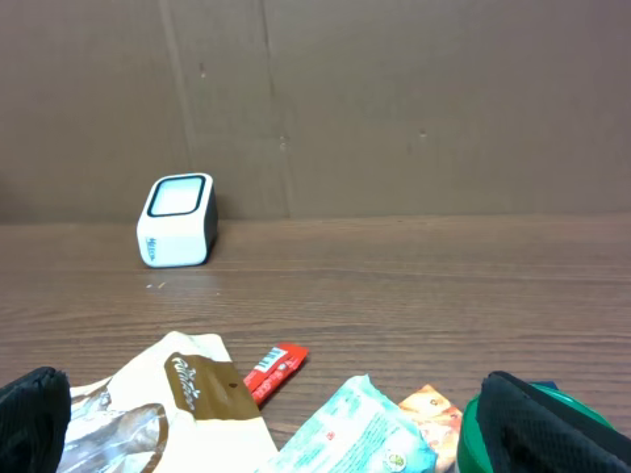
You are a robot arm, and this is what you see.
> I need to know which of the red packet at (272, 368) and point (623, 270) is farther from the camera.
Point (623, 270).
